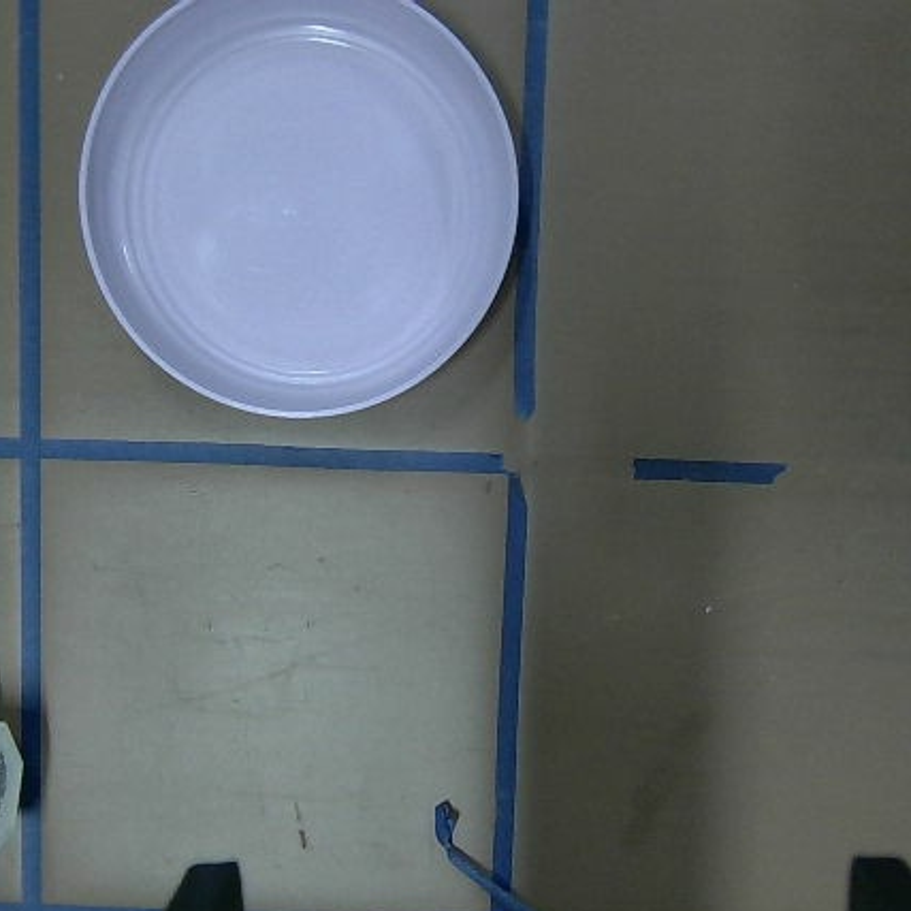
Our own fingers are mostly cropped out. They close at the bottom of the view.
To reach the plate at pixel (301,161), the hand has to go left.
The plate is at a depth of 46.8 centimetres.
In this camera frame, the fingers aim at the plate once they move up.
